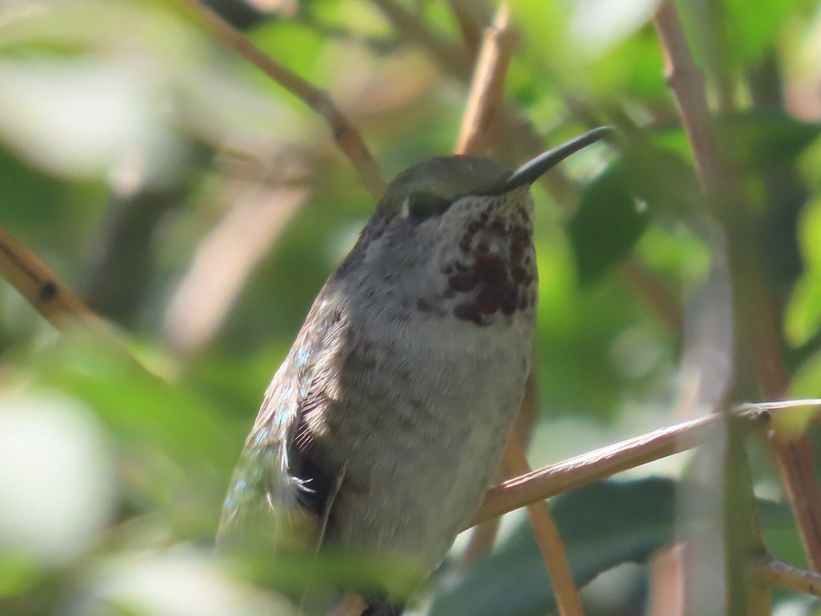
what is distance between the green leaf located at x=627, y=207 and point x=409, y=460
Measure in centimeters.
4.2 cm
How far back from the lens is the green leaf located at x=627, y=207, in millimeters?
208 mm
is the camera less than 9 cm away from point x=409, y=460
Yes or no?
no
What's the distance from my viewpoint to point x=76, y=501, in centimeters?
12.7 cm
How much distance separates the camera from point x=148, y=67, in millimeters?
144 mm
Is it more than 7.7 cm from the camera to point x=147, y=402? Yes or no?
yes
